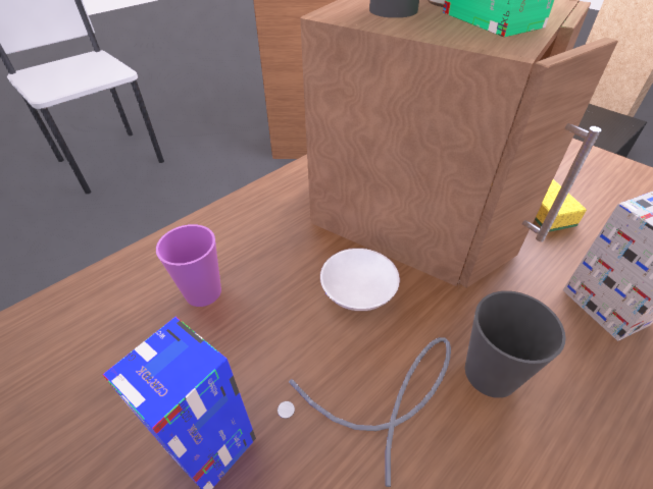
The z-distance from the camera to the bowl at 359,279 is 61.5 centimetres.
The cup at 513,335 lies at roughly 49.6 centimetres from the camera.
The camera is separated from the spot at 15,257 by 164.0 centimetres.
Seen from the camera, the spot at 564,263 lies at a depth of 64.0 centimetres.
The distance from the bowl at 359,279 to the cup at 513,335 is 22.3 centimetres.
